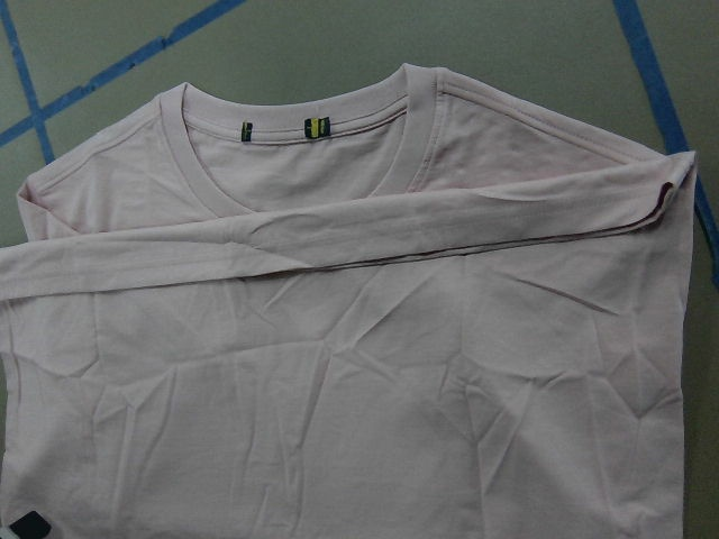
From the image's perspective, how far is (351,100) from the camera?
0.314m

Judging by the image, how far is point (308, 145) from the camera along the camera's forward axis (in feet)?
1.066

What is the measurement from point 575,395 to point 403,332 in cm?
10.0

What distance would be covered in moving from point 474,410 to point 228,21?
11.35 inches

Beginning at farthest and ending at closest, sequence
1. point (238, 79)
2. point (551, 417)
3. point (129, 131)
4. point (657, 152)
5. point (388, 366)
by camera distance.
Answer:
1. point (129, 131)
2. point (238, 79)
3. point (388, 366)
4. point (551, 417)
5. point (657, 152)

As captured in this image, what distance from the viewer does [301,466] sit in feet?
1.108

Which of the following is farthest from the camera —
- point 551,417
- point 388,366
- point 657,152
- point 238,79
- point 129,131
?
point 129,131

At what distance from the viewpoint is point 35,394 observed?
407 mm

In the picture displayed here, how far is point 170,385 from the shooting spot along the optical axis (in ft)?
1.202

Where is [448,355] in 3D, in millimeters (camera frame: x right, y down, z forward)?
(51, 51, 303)

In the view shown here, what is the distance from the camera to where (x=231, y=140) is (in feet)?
1.118

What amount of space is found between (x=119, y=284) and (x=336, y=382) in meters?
0.176

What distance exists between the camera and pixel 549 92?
27.8 centimetres

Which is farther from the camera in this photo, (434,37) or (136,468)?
(136,468)

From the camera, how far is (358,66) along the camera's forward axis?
312mm

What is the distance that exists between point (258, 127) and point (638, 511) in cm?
31.2

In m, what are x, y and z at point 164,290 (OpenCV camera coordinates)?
(-0.137, 0.016, 0.362)

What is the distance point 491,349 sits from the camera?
29.5 cm

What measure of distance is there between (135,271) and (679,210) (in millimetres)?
339

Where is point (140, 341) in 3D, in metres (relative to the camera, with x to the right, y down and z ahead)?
(-0.157, 0.053, 0.372)

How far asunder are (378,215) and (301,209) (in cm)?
5.0

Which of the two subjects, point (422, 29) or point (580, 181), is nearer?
point (580, 181)

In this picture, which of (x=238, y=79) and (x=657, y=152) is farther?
(x=238, y=79)
